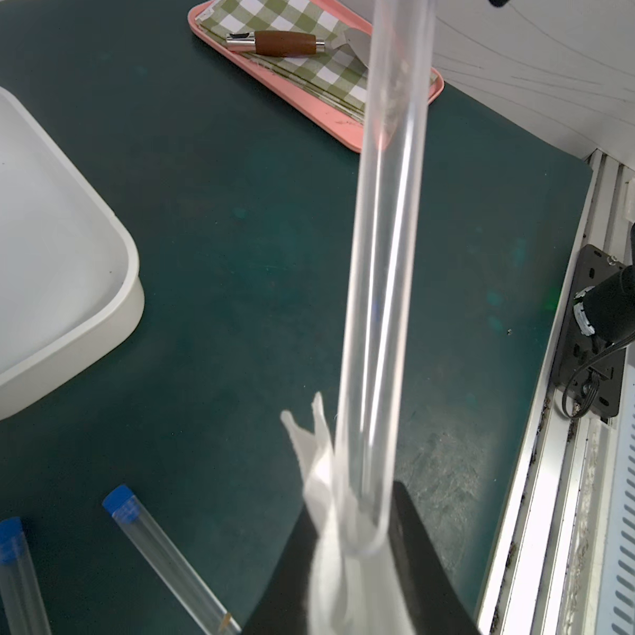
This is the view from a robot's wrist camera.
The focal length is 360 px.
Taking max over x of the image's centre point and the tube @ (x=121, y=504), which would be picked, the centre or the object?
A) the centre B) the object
A) the centre
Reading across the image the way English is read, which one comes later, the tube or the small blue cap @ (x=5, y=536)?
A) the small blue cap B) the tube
B) the tube
